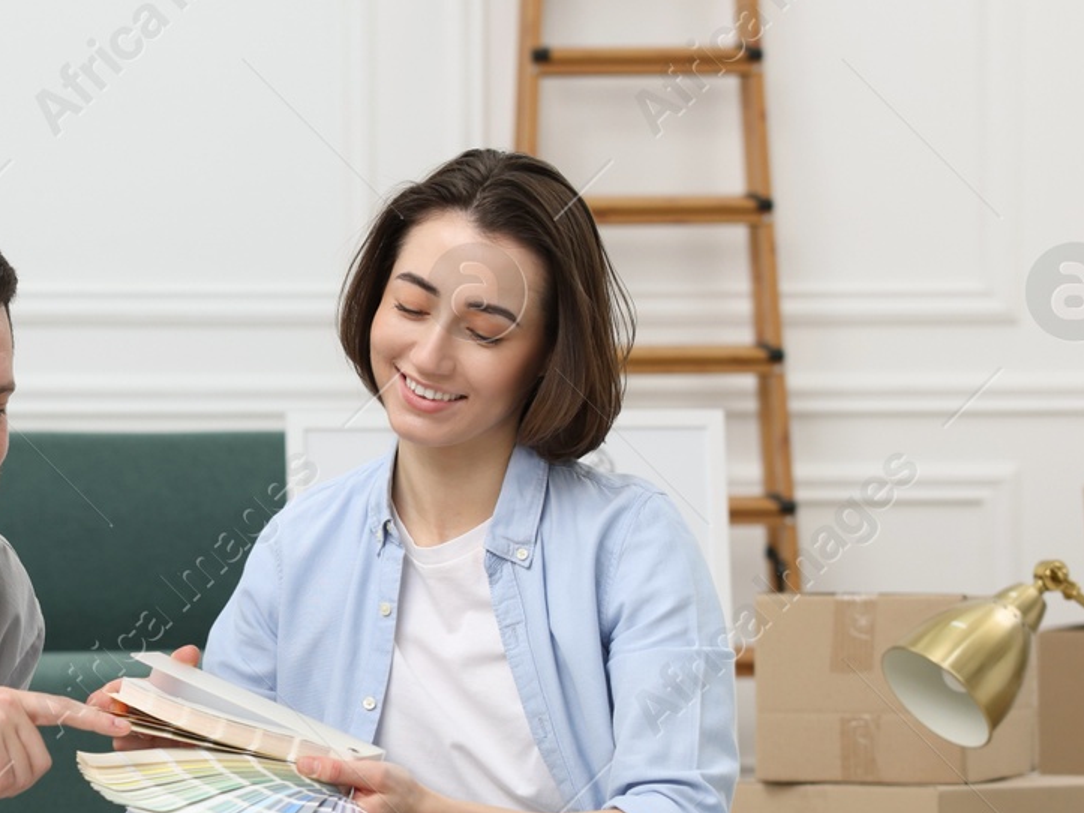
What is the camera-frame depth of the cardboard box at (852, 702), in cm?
537.5
